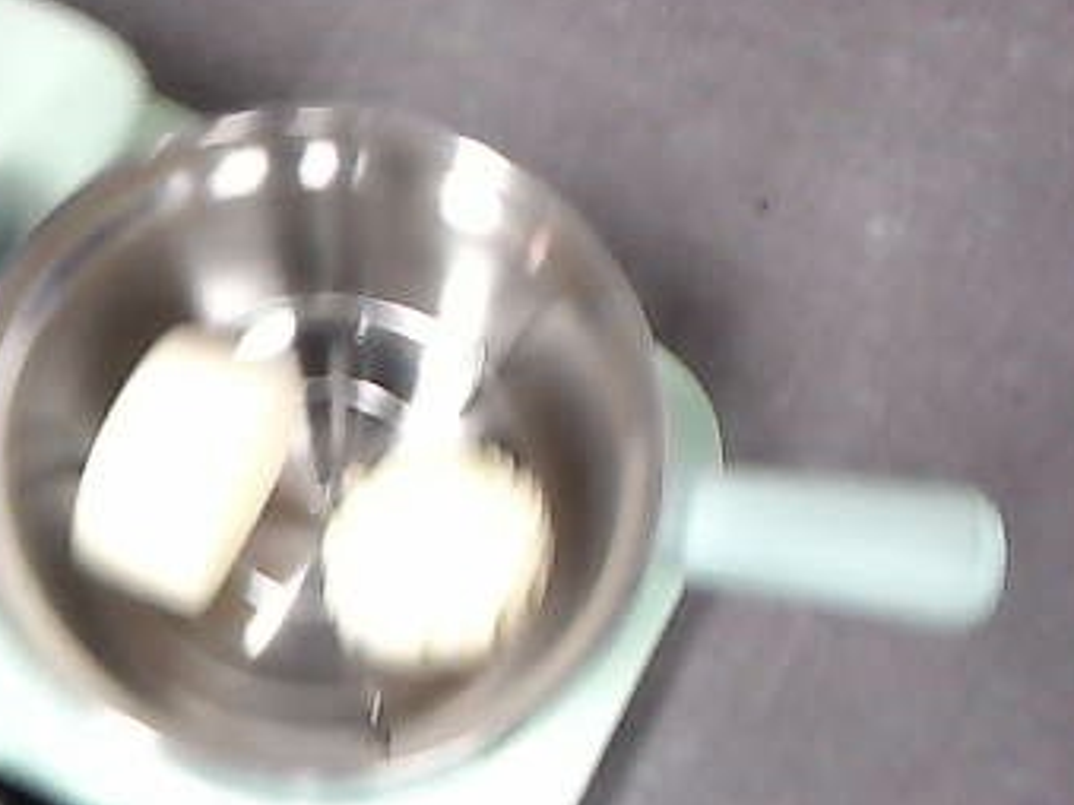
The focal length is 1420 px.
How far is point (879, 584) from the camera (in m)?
0.333
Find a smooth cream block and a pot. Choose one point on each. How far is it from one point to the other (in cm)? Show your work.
Smooth cream block: at (175, 464), depth ≈ 31.4 cm
Pot: at (305, 442), depth ≈ 33.9 cm
Difference across the image ≈ 2.7 cm
Depth difference = 33.9 − 31.4 = 2.5 cm
Straight-line distance = √(difference across the image² + depth difference²) = √(2.7² + 2.5²) = 3.7 cm
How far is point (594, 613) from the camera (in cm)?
30.1
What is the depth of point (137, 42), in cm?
48.1
